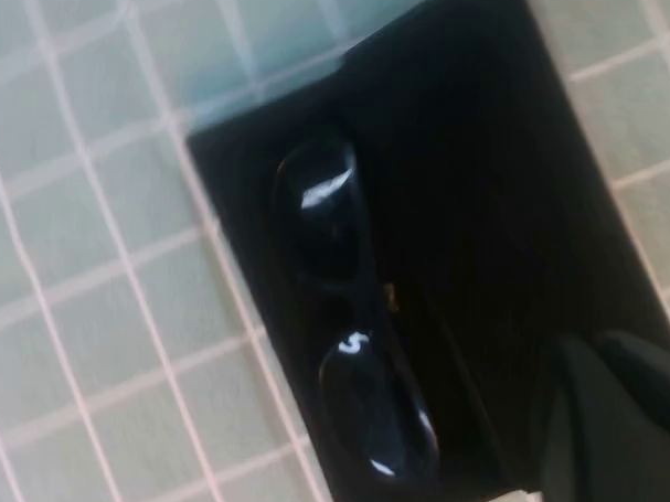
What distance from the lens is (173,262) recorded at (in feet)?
1.013

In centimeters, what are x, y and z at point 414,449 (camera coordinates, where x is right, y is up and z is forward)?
(3.1, -7.7, 25.8)

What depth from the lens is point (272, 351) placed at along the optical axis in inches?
11.73

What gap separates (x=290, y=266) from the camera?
27.1 cm

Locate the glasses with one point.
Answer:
[350, 349]

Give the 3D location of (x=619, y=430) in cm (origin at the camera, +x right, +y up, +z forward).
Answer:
(3.5, -2.2, 8.2)

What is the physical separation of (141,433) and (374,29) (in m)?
0.213

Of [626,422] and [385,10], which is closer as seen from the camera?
[626,422]

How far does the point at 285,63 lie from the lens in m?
0.315

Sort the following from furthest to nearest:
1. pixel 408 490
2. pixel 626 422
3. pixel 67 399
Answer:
pixel 67 399 > pixel 408 490 > pixel 626 422

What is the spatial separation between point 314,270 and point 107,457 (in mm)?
130

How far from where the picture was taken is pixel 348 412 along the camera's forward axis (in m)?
0.262

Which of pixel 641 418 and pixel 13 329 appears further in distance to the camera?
pixel 13 329

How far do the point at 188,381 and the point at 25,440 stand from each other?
7.8 cm

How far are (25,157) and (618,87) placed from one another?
0.898ft

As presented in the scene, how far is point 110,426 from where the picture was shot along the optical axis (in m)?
0.302

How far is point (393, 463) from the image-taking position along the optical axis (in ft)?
0.848

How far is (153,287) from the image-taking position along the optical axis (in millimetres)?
308
